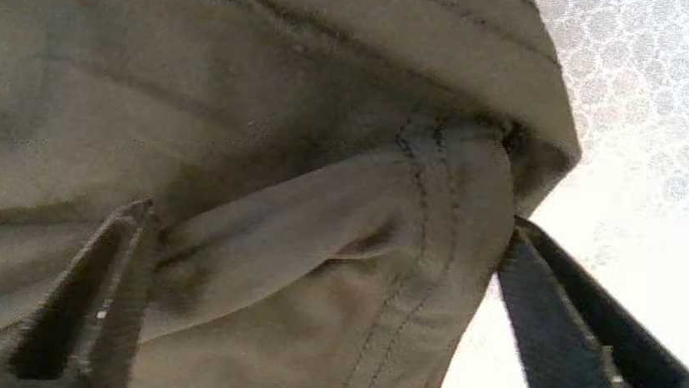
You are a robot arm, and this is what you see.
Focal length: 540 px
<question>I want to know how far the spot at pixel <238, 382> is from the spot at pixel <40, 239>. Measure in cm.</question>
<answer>6.5 cm.</answer>
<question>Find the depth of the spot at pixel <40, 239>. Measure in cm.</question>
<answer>12.8 cm.</answer>
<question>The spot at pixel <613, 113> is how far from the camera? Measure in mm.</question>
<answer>144 mm.</answer>
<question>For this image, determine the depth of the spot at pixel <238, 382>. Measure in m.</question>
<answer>0.143 m.</answer>
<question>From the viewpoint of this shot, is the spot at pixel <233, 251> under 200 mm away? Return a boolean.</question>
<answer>True</answer>
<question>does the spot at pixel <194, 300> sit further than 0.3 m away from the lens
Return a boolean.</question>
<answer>False</answer>
